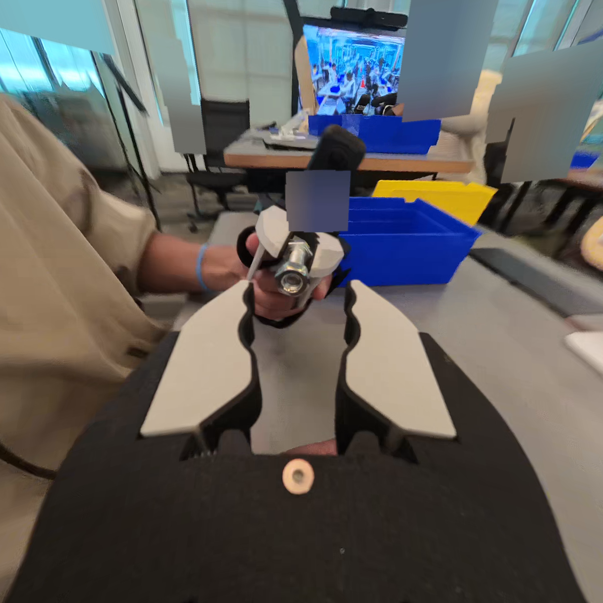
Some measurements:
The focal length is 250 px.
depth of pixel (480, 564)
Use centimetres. 4 cm
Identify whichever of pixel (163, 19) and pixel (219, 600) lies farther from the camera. Pixel (163, 19)
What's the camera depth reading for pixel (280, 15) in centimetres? 359 cm
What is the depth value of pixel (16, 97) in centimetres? 298 cm
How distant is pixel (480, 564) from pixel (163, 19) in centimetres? 556 cm
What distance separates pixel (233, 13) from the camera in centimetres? 353 cm
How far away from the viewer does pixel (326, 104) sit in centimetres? 328 cm
